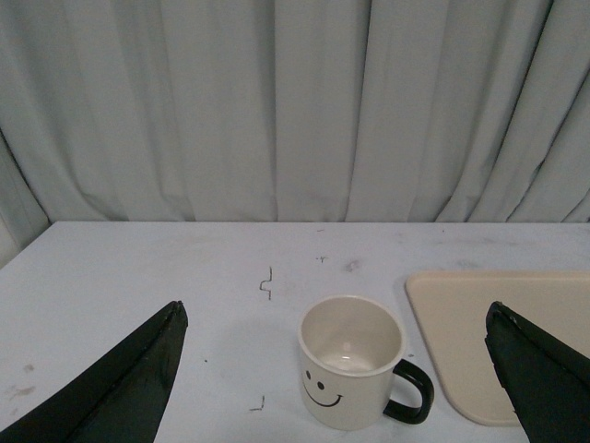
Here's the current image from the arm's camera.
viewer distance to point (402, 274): 52cm
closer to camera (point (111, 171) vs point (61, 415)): point (61, 415)
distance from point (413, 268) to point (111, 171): 48cm
